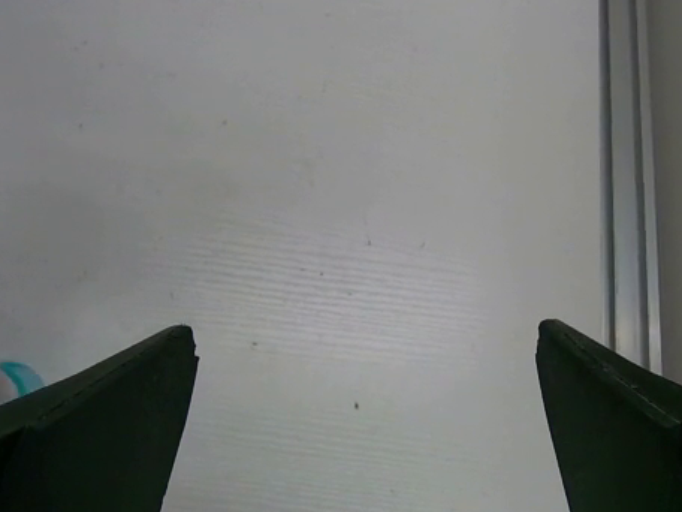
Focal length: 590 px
Prompt: whether point column 343, row 273 is farther from the viewer than point column 181, row 373
Response: Yep

Prompt: Does point column 470, row 217 or point column 252, row 360 sit farther from the camera?
Response: Point column 470, row 217

Prompt: Kindly provide the distance between point column 343, row 273 and point column 222, row 27. (Unit: millimeters) A rough figure will do.
Response: ~191 mm

Prompt: Give an estimate of the distance between point column 470, row 217 and point column 301, row 472. (Unit: millimeters) A rough figure will do.
Response: ~203 mm

Prompt: From this vantage point, how far off is point column 301, row 472 (millimeters)? A rough figure will do.
Response: ~348 mm

Prompt: How far back from the lens is point column 222, row 27 (millimeters)? A rough figure will do.
Response: ~416 mm

Prompt: Give an estimate of the distance between point column 252, row 360 and point column 365, row 228. (Unit: millimeters) A rough figure will do.
Response: ~113 mm

Prompt: What's the camera depth reading for point column 365, row 228 (millimeters)? A rough figure will do.
Response: ~397 mm

